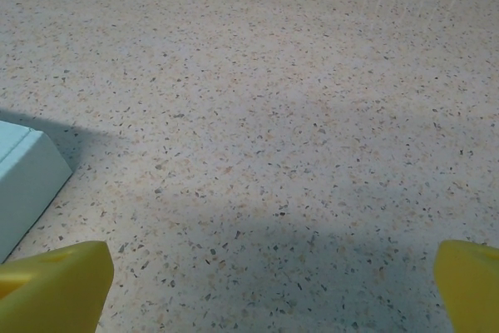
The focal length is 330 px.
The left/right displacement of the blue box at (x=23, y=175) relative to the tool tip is 12.3 centimeters left.
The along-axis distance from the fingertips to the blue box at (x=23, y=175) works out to 6.7 centimeters.
